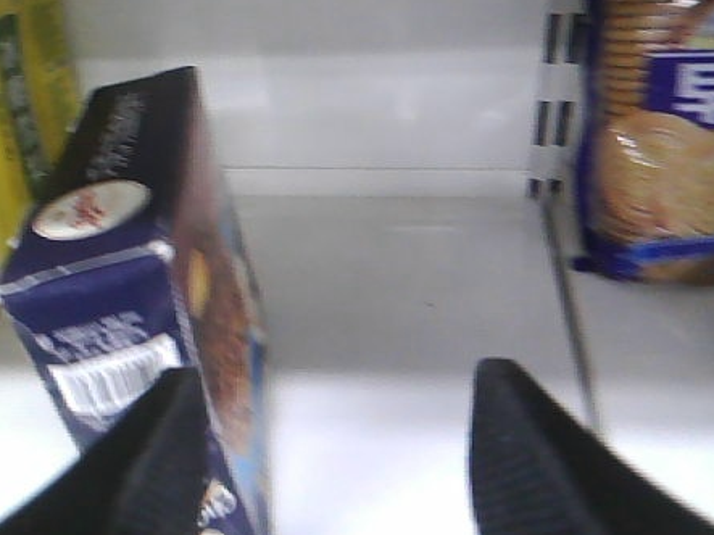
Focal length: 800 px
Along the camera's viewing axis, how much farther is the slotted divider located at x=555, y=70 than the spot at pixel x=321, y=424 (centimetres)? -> 11.5 centimetres
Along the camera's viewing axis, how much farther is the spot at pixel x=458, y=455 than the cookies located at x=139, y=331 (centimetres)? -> 10.2 centimetres
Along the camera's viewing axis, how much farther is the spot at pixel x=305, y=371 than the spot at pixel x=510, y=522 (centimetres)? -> 25.3 centimetres
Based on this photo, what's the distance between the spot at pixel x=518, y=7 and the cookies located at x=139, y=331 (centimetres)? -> 30.0 centimetres
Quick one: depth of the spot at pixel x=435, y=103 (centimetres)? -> 45.2 centimetres
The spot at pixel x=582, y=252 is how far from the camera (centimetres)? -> 41.3 centimetres
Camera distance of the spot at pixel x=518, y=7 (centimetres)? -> 41.8 centimetres
